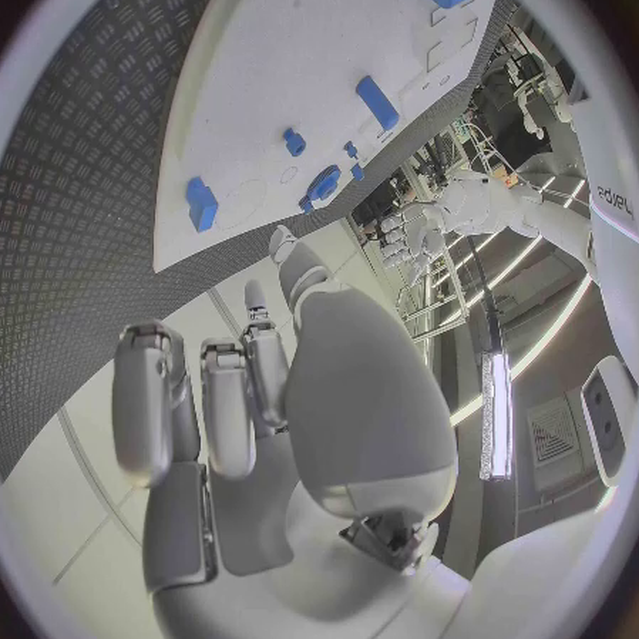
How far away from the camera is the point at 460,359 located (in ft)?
7.912

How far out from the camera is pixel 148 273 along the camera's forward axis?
144mm

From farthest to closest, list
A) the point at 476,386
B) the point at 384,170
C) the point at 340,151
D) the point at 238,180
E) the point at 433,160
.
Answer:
1. the point at 476,386
2. the point at 433,160
3. the point at 384,170
4. the point at 340,151
5. the point at 238,180

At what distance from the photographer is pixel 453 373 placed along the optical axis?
238.9 cm

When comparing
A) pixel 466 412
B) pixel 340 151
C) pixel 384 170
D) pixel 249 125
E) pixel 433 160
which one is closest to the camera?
pixel 249 125

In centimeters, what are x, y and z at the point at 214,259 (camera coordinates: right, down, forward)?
(-15.1, -6.9, 24.7)

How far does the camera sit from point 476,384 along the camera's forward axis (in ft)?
6.571

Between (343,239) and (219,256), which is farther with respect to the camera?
(343,239)

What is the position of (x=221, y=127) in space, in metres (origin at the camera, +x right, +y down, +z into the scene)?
(-0.052, -0.085, 0.077)

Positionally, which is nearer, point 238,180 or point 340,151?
point 238,180

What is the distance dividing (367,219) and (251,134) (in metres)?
2.157

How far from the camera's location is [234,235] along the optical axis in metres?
0.229

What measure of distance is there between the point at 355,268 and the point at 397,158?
0.974 m

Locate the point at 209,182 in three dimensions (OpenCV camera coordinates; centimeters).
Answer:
(-8.1, -8.3, 11.7)

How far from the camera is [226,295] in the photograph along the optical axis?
104.8 cm

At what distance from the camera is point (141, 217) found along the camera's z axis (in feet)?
0.302

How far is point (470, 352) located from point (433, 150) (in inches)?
100.36

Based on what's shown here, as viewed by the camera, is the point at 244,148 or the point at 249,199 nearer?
the point at 244,148

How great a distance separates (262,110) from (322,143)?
0.114 metres

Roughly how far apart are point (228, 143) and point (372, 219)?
6.998 feet

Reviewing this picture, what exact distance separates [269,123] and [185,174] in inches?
2.43

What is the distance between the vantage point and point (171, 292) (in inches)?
8.33

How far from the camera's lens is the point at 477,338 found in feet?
7.592
